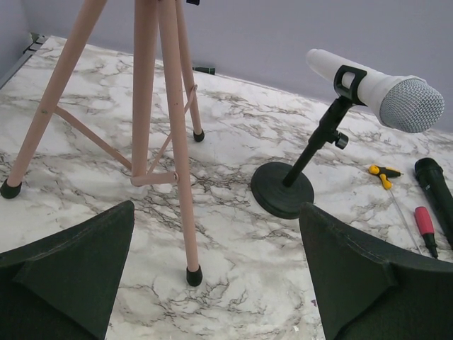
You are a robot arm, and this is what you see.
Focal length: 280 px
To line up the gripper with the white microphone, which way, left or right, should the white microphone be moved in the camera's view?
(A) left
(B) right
A
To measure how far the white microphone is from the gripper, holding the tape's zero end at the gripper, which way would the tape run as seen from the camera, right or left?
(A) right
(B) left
A
